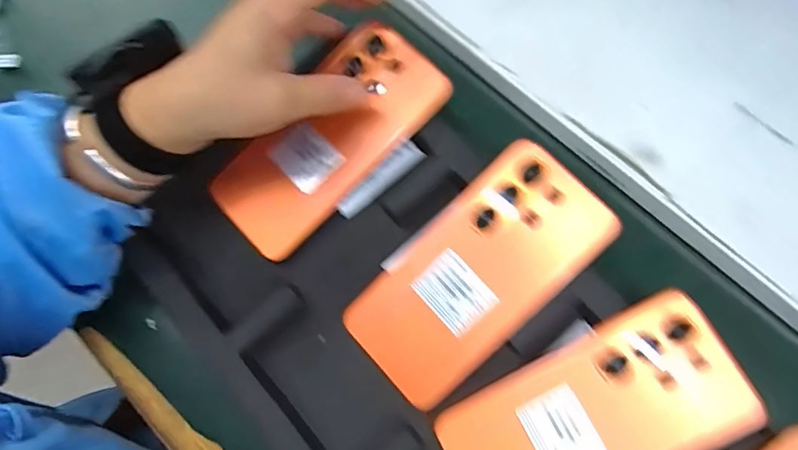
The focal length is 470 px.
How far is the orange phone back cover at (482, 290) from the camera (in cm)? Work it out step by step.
Edges: (377, 366), (575, 177)
True span ≈ 17.1 cm
Span in the image = √((575 - 377)² + (366 - 177)²) = 274 px
Distance = focal length × true span / span in the image = 470 × 17.1 / 274 = 29.3 cm
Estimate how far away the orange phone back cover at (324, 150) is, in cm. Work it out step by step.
Edges: (237, 228), (416, 48)
True span ≈ 17.2 cm
Span in the image = √((416 - 237)² + (228 - 48)²) = 254 px
Distance = focal length × true span / span in the image = 470 × 17.2 / 254 = 31.8 cm
